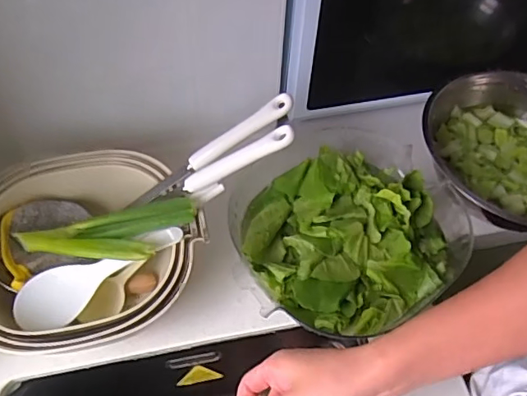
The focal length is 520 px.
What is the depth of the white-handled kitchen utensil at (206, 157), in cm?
54.5
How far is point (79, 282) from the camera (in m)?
0.487
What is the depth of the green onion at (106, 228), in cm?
51.1
